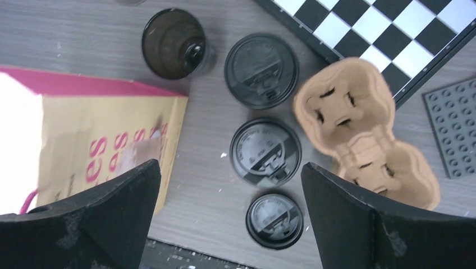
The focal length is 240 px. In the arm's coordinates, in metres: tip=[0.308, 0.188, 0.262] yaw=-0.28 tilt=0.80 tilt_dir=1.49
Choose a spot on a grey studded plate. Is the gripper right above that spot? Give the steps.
Grey studded plate: at (454, 129)
Spot straight below the gripper: (257, 141)
Gap right in the picture ≈ 0.262 m
Gap up in the picture ≈ 0.012 m
Picture right, in the arm's axes = (cos(yaw), sin(yaw)) = (cos(-0.28), sin(-0.28)) = (0.961, -0.276)
Picture up, in the arm's axes = (-sin(yaw), cos(yaw)) = (0.276, 0.961)
Move = gap right × picture right + gap up × picture up = 0.262 × (0.961, -0.276) + 0.012 × (0.276, 0.961) = (0.255, -0.061) m
Goal = tip + move = (0.308, 0.188) + (0.255, -0.061) = (0.563, 0.127) m
Distance to move = √(0.255² + (-0.061)²) = 0.262 m
Lined up (within 0.02 m)? 0.262 ≥ 0.02, so no
